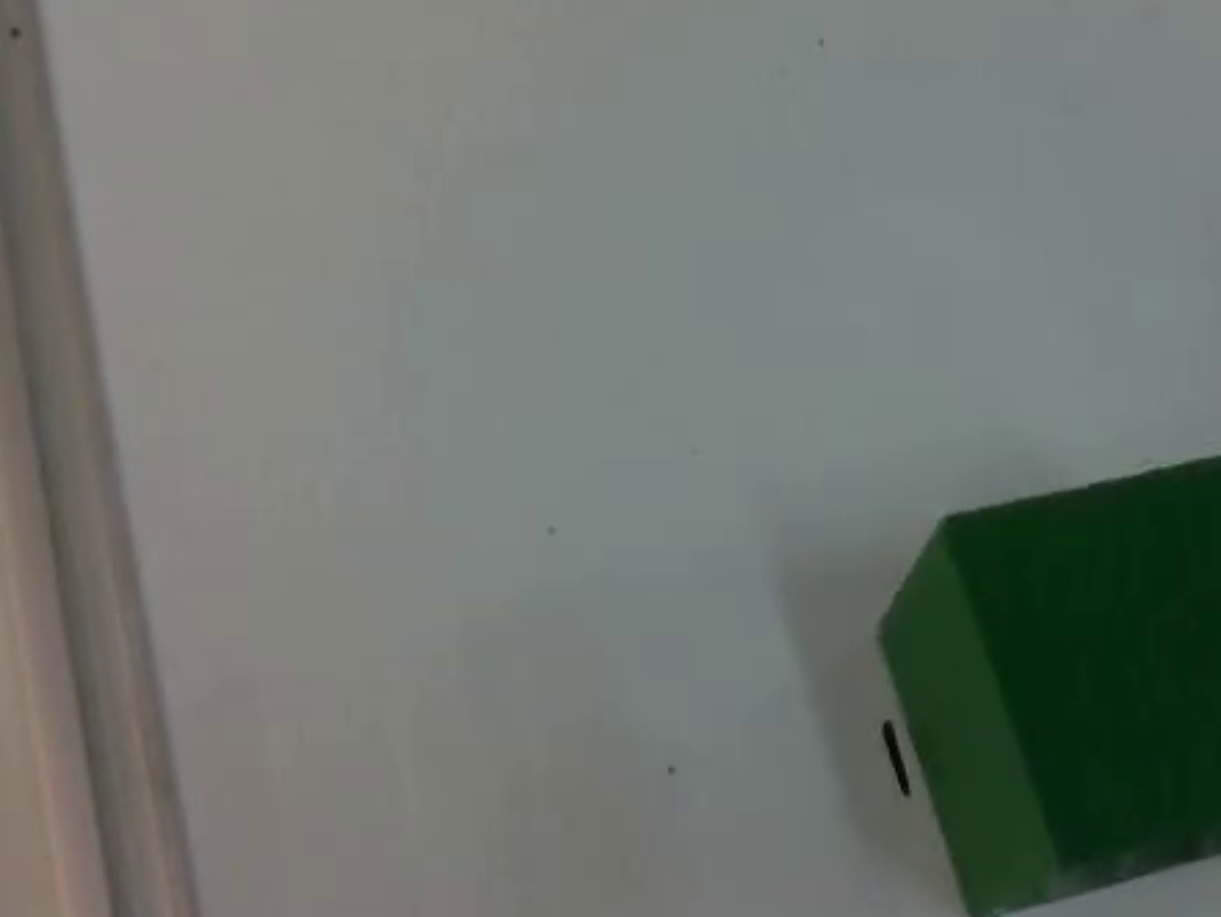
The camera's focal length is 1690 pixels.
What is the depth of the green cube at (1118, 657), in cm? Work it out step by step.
Actual size ≈ 5.3 cm
Opposite edges: (1067, 492), (1183, 861)
Size in the image = sqrt((1183 - 1067)^2 + (861 - 492)^2) = 387 px
Distance = focal length * actual size / size in the image = 1690 * 5.3 / 387 = 23.1 cm
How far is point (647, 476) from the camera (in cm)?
28.8
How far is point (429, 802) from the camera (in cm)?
26.1
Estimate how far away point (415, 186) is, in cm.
30.4
